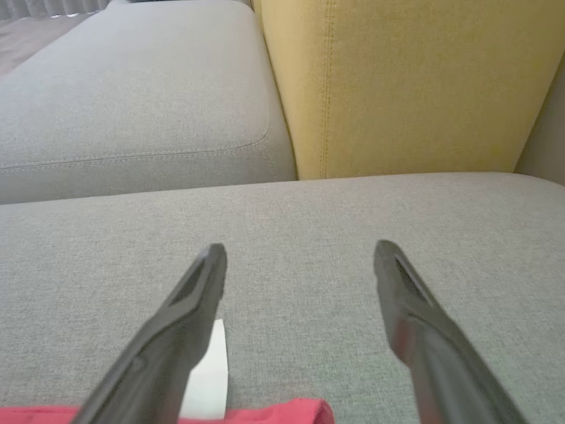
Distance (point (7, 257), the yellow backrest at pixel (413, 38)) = 41.7 cm
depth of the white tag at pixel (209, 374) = 19.4 cm
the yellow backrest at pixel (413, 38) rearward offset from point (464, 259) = 11.2 cm
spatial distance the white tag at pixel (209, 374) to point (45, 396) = 8.5 cm
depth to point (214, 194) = 36.6 cm
